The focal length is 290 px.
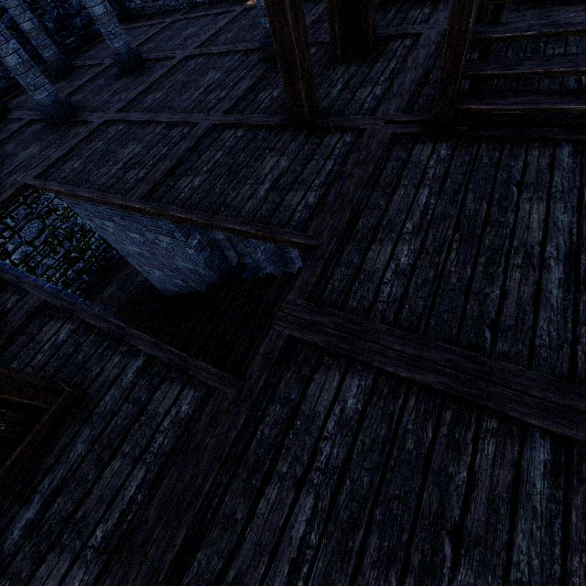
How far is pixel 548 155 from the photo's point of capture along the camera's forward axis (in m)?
2.98

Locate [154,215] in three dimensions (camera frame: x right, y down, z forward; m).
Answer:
(-1.95, -1.09, 4.12)

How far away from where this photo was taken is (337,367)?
2287mm

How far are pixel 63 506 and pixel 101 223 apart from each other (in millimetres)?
5010

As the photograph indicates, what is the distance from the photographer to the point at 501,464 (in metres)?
1.75

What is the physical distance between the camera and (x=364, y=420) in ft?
6.70

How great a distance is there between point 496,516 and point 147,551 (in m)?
2.13

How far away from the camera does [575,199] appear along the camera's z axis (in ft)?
8.63

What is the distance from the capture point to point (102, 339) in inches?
117

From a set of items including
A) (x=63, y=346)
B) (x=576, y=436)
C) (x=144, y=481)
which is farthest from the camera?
(x=63, y=346)

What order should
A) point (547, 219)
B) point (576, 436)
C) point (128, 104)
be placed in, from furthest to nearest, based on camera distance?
1. point (128, 104)
2. point (547, 219)
3. point (576, 436)

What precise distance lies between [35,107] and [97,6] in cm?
324

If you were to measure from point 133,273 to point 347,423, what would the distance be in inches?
573

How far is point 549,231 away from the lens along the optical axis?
2516 mm

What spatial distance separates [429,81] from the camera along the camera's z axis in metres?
4.24

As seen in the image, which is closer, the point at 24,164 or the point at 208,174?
the point at 208,174

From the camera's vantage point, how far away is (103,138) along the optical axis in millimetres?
5809

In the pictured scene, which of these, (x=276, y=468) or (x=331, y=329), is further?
(x=331, y=329)

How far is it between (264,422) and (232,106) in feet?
17.6

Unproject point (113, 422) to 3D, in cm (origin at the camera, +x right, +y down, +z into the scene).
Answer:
(-151, 109, 246)

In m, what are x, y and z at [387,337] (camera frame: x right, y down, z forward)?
(0.74, 0.35, 2.29)

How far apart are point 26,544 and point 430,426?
297cm

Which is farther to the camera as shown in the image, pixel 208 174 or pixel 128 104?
pixel 128 104
